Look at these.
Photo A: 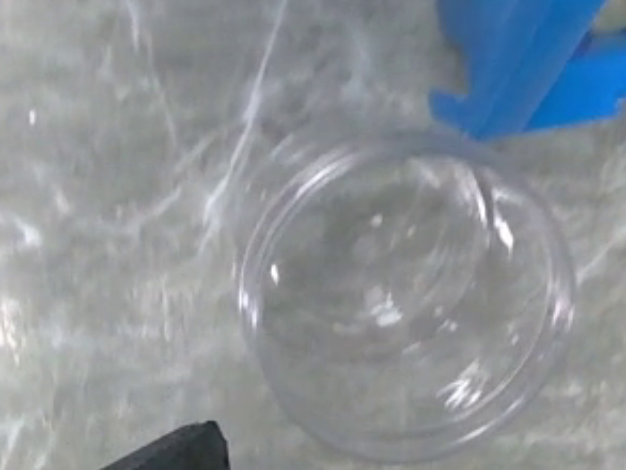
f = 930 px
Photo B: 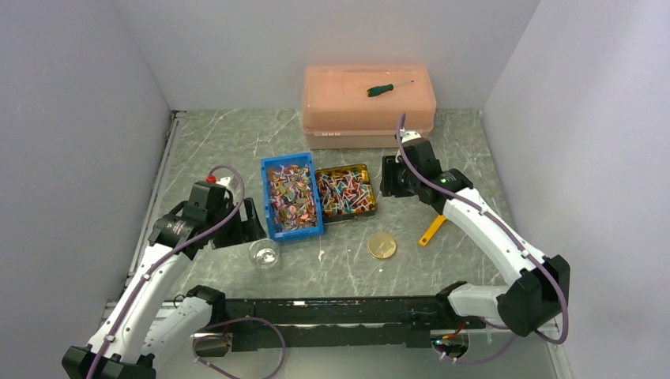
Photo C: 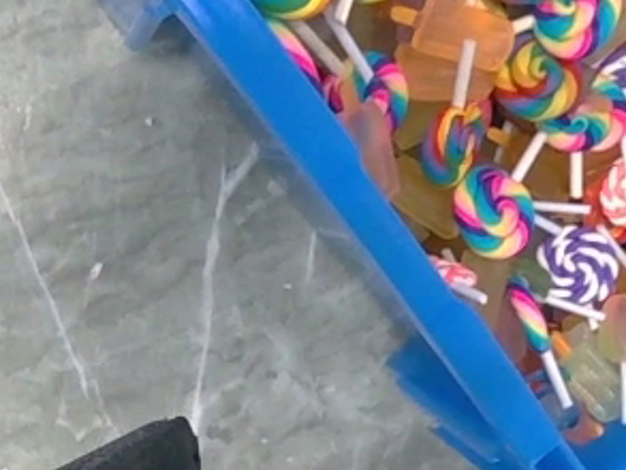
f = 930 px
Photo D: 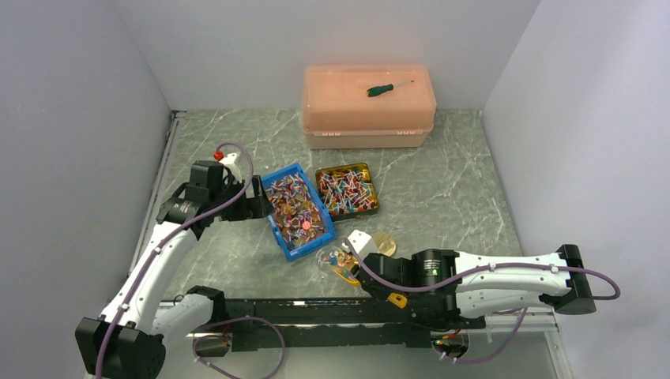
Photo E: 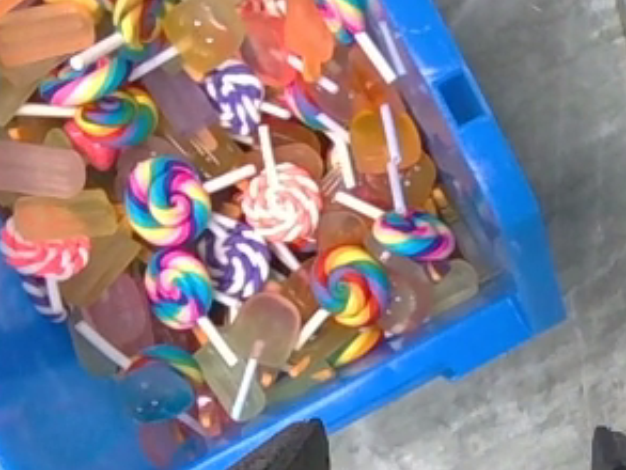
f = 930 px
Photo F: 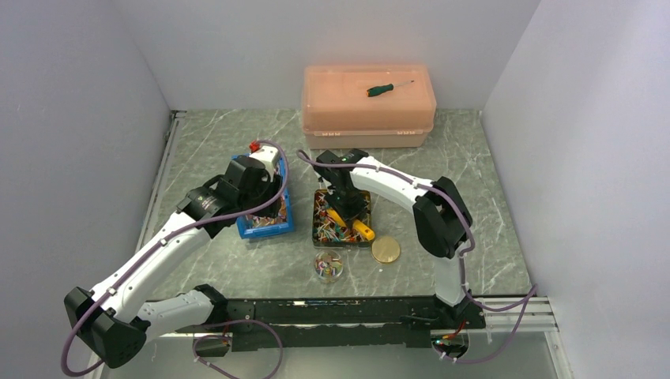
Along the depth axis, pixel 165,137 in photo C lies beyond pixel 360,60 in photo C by 58mm.
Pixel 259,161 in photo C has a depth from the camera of 292mm.
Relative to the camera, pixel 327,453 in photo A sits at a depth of 297mm.
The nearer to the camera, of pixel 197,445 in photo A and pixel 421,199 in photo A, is pixel 197,445 in photo A.
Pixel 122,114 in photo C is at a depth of 283mm.
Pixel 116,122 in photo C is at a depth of 282mm.
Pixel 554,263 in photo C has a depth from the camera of 287mm.
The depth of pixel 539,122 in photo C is 268mm.
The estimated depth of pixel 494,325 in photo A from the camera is 296mm.
